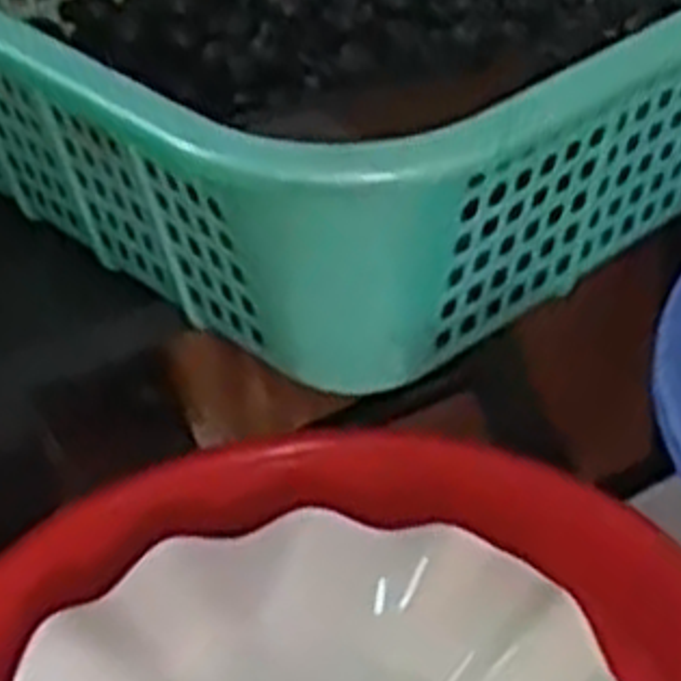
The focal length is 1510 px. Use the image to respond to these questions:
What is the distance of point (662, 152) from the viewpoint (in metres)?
0.470

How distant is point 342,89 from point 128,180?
124mm

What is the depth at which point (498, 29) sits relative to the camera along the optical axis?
56.0 cm

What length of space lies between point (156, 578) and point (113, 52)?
0.672ft

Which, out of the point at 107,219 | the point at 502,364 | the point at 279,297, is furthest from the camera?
the point at 502,364

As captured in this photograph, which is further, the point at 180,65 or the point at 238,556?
the point at 180,65

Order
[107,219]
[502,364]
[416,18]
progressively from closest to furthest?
[107,219], [416,18], [502,364]

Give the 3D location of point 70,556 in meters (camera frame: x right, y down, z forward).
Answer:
(-0.090, 0.072, 0.509)

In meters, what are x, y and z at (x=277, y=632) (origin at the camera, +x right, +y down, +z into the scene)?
(-0.020, 0.094, 0.490)

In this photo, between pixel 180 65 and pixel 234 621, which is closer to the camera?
pixel 234 621

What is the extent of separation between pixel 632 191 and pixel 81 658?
0.741ft

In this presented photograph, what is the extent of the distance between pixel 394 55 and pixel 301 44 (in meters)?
0.041

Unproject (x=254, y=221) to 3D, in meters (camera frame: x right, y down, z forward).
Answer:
(-0.022, -0.031, 0.398)

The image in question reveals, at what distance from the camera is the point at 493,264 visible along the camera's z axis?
0.432m

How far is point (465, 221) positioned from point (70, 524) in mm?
189

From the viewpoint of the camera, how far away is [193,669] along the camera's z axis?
481 mm

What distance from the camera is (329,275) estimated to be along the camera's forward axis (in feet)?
1.330

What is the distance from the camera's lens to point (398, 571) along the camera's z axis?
19.53 inches

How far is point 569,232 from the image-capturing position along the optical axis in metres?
0.456

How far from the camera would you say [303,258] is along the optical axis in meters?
0.401

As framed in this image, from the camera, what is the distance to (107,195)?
46.6cm

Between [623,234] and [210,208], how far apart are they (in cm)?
14.6

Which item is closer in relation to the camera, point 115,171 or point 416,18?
point 115,171
